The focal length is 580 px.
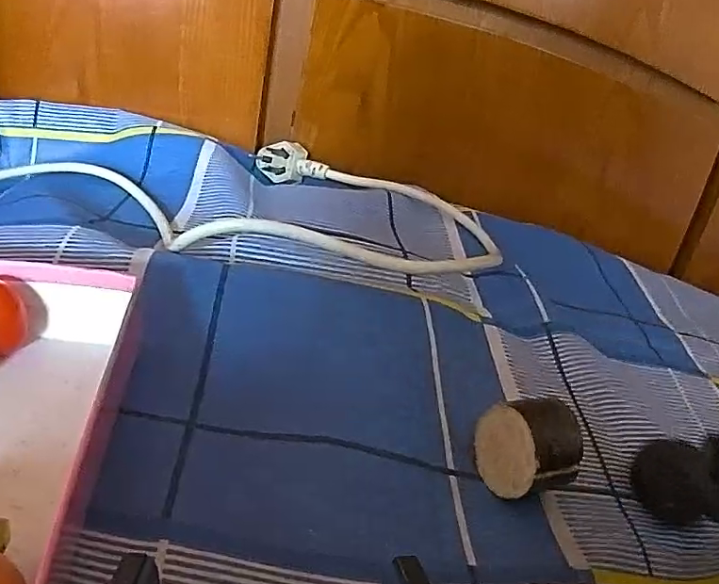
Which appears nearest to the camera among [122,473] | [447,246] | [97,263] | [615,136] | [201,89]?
[122,473]

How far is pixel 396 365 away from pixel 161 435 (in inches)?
4.05

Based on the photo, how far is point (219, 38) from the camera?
37.4cm

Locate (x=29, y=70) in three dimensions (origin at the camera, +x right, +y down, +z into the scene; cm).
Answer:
(-23.2, -17.9, 36.1)

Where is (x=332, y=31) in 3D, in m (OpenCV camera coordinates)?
(-0.013, -0.186, 0.381)

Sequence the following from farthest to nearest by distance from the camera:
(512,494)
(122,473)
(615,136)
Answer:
(615,136)
(512,494)
(122,473)

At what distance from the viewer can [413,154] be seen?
0.43m

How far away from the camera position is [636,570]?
0.18 m

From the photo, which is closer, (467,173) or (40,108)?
(40,108)

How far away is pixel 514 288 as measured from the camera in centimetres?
33.2

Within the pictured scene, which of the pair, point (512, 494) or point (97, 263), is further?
point (97, 263)

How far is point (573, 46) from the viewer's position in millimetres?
396

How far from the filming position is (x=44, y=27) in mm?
348

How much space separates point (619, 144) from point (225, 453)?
40.7 centimetres

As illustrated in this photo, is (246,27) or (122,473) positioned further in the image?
(246,27)

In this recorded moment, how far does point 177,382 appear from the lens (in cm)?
19.6

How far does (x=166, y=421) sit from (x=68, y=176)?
0.23m

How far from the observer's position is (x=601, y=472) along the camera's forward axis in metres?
0.22

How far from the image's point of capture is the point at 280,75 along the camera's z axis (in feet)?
1.30

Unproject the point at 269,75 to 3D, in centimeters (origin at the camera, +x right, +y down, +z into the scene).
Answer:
(-5.9, -15.8, 39.5)

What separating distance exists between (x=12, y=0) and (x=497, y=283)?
15.26 inches

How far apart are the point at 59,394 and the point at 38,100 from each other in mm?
304

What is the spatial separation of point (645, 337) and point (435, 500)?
0.744ft
